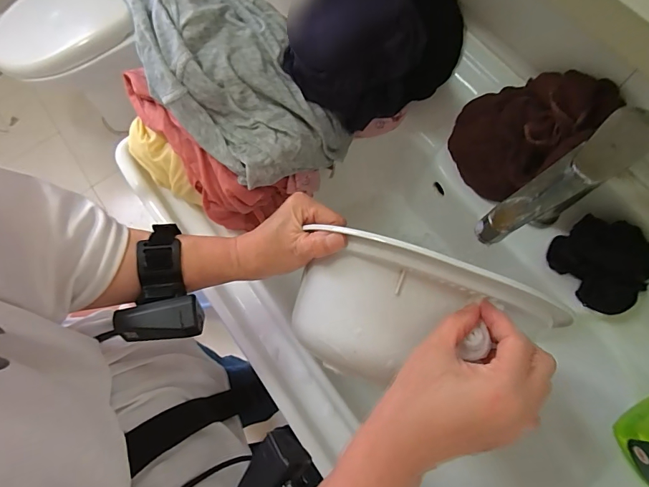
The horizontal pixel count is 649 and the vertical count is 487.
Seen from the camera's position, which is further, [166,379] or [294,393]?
[294,393]

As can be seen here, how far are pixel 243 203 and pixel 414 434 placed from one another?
1.047ft

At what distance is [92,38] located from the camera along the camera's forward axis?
112.1cm

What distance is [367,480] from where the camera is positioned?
0.239 metres

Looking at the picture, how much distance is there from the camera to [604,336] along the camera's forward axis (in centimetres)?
47.8

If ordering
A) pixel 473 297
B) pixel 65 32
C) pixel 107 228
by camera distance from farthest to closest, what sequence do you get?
pixel 65 32 > pixel 107 228 > pixel 473 297

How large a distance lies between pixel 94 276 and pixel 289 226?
0.167 metres

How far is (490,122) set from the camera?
0.473 metres

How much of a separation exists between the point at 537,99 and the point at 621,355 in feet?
1.018

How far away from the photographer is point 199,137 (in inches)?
16.83

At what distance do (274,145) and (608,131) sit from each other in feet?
0.992

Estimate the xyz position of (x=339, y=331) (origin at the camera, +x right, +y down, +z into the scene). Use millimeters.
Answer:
(12, 71, 321)

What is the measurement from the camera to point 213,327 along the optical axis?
1.233 m

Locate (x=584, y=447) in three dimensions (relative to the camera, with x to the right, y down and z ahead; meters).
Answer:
(0.294, 0.231, 0.451)

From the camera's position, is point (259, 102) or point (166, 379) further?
point (259, 102)

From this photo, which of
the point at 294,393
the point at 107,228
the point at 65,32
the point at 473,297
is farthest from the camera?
the point at 65,32

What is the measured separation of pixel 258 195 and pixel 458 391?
31.1 centimetres

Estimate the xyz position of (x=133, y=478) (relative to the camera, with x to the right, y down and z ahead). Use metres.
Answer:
(-0.142, 0.174, 0.296)

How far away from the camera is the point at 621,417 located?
0.446 m

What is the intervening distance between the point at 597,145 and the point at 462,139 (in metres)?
0.199

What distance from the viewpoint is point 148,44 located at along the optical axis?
15.60 inches

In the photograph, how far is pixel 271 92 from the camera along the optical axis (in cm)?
42.0

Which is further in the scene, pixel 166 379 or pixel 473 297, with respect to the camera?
pixel 166 379
